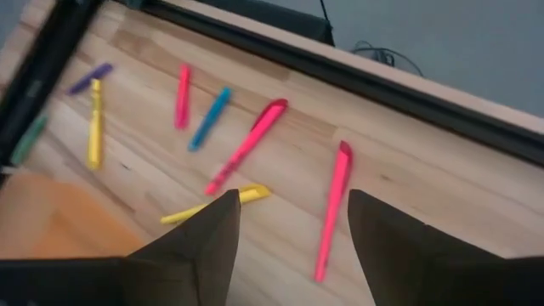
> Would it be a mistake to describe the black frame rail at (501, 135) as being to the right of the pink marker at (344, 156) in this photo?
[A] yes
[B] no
B
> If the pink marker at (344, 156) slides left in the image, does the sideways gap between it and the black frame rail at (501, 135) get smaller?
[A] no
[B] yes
A
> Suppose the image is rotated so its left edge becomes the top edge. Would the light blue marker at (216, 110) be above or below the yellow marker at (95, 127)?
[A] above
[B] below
B
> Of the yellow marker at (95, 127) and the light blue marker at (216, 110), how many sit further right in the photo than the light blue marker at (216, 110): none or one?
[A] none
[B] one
A
